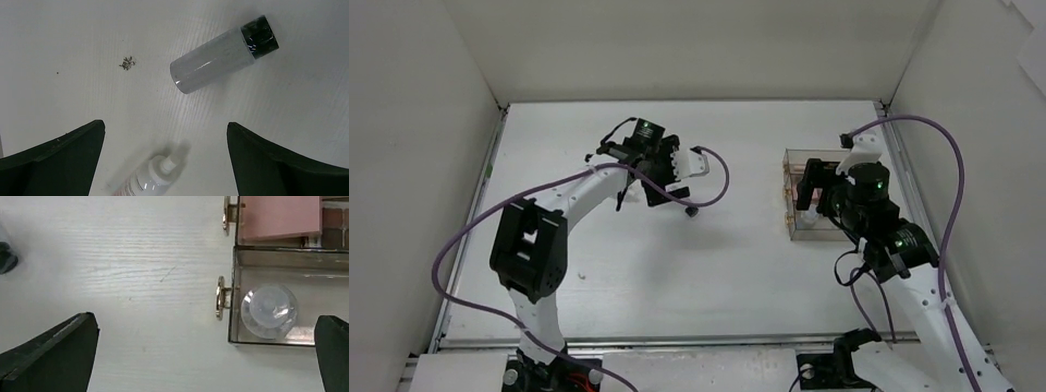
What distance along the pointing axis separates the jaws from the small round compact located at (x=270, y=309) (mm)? 79 millimetres
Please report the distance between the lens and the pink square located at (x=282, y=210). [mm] 386 millimetres
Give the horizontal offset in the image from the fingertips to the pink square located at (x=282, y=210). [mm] right 71 millimetres
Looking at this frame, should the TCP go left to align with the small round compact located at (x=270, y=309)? nope
